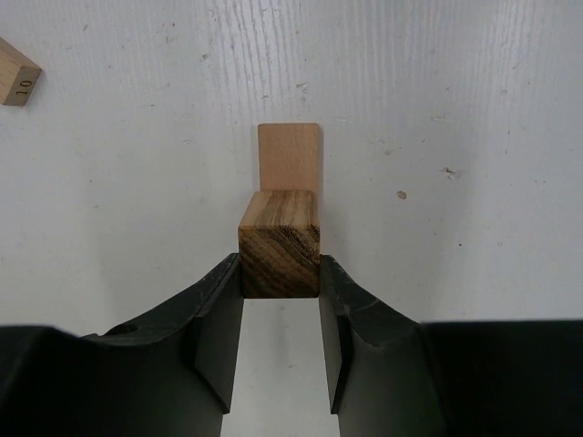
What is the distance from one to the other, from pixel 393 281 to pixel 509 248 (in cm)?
6.7

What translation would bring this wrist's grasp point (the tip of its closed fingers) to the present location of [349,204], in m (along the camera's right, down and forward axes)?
(0.036, -0.027, 0.049)

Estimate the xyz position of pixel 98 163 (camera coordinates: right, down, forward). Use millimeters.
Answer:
(-111, -34, 202)

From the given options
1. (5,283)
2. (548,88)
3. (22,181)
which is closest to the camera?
(548,88)

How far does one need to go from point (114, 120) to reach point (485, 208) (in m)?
0.208

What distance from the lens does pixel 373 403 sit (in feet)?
0.198

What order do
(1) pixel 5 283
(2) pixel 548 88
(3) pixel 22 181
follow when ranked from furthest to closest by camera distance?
(1) pixel 5 283 → (3) pixel 22 181 → (2) pixel 548 88

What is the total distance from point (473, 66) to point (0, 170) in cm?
26.7

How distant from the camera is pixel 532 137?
0.180 metres

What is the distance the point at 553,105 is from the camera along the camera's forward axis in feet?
0.573

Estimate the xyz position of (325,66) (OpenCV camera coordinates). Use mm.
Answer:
(16, -79, 178)

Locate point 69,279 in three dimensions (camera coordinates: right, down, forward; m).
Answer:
(-0.144, 0.036, 0.227)

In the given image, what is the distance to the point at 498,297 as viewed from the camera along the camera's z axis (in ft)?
0.682

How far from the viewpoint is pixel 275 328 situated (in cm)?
22.6

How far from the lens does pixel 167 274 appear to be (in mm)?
220

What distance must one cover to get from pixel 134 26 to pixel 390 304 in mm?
207

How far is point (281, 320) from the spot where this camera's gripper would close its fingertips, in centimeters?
8.7

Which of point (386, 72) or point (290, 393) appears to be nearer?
point (386, 72)

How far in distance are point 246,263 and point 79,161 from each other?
0.135m

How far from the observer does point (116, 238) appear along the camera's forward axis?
0.706 ft

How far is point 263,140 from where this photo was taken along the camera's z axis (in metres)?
0.182

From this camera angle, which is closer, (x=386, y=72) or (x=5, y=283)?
(x=386, y=72)

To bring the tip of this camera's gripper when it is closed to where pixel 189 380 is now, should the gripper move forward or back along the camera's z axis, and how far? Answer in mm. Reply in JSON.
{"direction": "back", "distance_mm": 77}

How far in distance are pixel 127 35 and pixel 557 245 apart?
25.6cm

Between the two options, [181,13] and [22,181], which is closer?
[181,13]

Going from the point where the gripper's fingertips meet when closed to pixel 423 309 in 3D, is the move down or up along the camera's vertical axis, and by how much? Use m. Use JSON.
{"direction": "down", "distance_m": 0.036}

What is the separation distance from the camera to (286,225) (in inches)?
5.08
